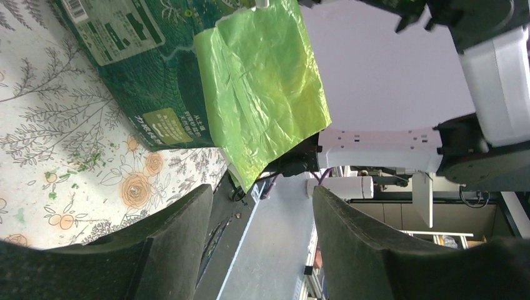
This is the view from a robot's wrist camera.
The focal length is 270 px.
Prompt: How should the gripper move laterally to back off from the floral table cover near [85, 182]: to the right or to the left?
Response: right

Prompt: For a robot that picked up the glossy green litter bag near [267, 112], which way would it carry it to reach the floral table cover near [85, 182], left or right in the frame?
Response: left

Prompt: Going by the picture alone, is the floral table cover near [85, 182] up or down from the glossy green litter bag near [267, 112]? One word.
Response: down

